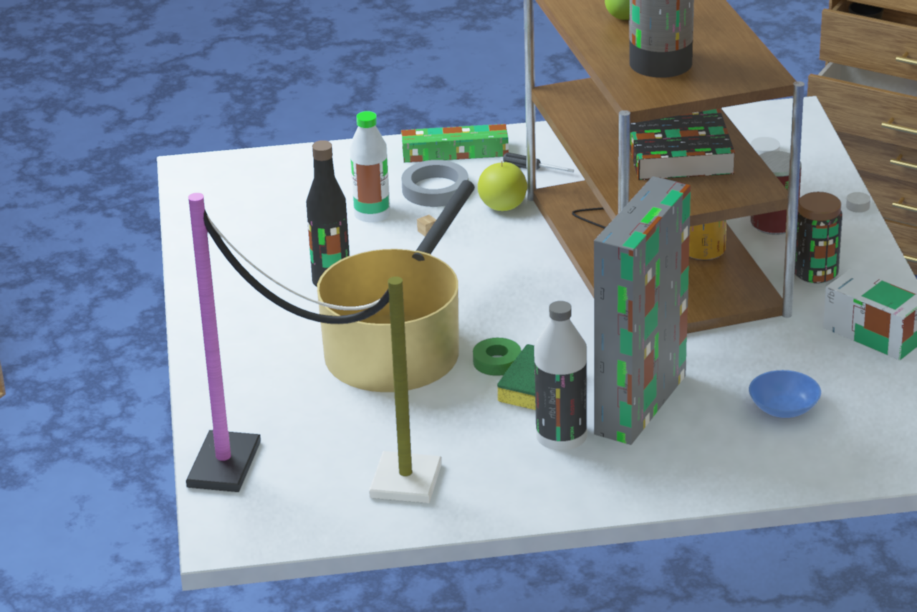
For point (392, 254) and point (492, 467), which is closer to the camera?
point (492, 467)

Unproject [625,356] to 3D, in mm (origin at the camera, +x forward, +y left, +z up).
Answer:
(3165, -221, -67)

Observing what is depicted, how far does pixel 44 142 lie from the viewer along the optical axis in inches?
228.57

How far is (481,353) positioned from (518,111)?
8.274 ft

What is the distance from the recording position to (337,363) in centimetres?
337.5

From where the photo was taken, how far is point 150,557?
175.73 inches

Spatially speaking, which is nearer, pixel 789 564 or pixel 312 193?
pixel 312 193

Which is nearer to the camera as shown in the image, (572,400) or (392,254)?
(572,400)

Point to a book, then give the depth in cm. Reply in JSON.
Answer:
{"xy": [682, 146], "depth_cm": 344.5}

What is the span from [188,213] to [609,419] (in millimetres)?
889

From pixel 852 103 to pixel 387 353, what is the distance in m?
1.891

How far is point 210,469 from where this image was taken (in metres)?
3.199

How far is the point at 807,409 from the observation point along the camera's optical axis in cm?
325.4

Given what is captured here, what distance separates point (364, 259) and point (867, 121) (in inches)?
70.04

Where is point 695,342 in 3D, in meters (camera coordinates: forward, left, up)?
(3.442, -0.339, -0.052)

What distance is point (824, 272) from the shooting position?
354.5 cm

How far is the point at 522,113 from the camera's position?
5851 millimetres

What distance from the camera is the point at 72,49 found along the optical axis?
6.217 m
